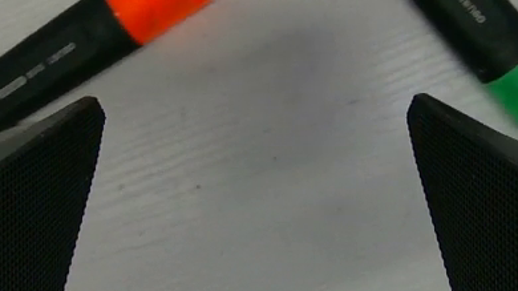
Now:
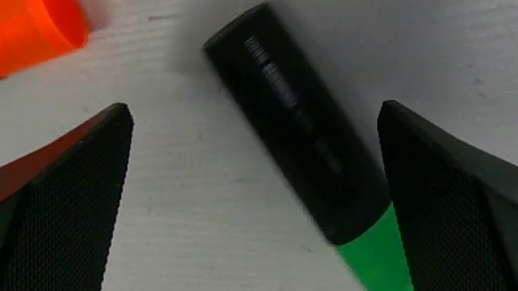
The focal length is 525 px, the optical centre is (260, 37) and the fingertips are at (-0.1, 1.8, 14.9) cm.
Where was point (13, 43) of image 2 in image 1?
[159, 3]
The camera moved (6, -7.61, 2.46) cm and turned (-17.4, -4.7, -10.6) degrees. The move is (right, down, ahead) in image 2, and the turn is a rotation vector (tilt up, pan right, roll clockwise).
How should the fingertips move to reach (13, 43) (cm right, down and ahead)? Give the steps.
Same point in image 1: (159, 3)
Lens distortion: small
Without the rotation = (159, 3) rotated by (17.4, 4.7, 10.6) degrees = (221, -179)
Disparity in y = -179 - 43 = -222 px
Pixels from centre = -179 - 37 = -216 px
Depth = (focal length · move down - pixels from centre · move ahead) / disparity = (525 · (-7.61) - (-216) · 2.46) / (-222) = (-3995.25 - (-531.36)) / (-222) = -3463.89 / (-222) = 15.6 cm
Right of the camera = (x - centre x) · depth / focal length = (13 - 260) · 15.6 / 525 = -7.3 cm
Down from the camera = (y - centre y) · depth / focal length = (43 - 37) · 15.6 / 525 = 0.2 cm
Offset = (right, down, depth) - fingertips = (-7.3, 0.2, 15.6) - (-0.1, 1.8, 14.9) = (-7.2, -1.6, 0.7) cm
Between the fingers? no
